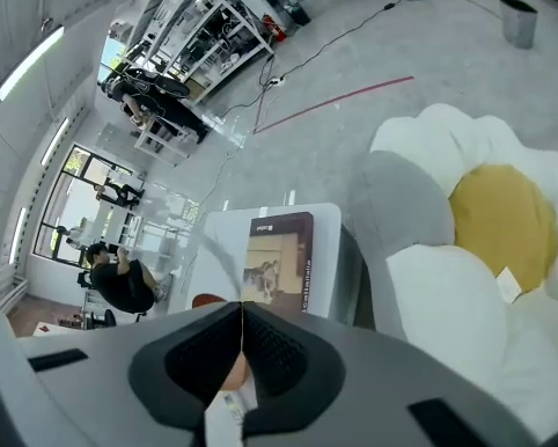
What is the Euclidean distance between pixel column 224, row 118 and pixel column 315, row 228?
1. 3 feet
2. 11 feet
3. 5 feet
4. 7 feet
4
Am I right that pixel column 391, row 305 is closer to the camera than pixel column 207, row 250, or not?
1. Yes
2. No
1
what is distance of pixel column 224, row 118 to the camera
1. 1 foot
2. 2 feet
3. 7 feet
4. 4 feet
3
